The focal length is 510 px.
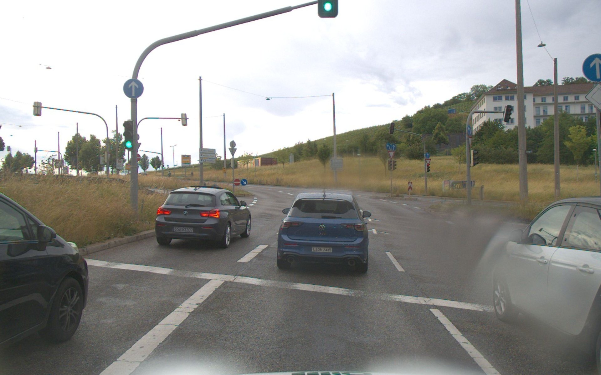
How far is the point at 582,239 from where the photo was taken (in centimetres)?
478

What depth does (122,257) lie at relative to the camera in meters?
10.5

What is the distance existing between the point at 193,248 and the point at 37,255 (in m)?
7.83

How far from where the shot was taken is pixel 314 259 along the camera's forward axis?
8.88 m

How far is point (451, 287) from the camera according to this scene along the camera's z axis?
8.41 m

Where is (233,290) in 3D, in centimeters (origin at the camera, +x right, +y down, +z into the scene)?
(-108, 153, 761)

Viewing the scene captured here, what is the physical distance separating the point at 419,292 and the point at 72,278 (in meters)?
5.00

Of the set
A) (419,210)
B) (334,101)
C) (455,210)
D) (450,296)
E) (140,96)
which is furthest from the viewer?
(334,101)

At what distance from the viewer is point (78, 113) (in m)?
38.3

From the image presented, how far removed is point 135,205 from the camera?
596 inches

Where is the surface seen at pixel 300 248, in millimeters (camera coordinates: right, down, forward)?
(-79, 1070, 8885)

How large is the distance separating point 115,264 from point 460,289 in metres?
6.31

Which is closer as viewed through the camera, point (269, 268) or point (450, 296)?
point (450, 296)

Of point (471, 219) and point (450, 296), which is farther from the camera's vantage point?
point (471, 219)

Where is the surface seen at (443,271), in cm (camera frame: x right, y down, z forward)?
(276, 166, 1012)

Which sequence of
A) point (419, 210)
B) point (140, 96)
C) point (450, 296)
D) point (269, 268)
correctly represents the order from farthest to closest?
point (419, 210), point (140, 96), point (269, 268), point (450, 296)

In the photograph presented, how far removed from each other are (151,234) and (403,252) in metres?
6.88

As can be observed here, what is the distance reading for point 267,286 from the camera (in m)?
7.91

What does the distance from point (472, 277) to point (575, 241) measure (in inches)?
185

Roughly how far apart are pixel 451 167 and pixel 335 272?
73122 mm

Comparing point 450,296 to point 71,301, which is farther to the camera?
point 450,296

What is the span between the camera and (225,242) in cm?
1221

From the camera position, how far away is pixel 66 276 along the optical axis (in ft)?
16.2
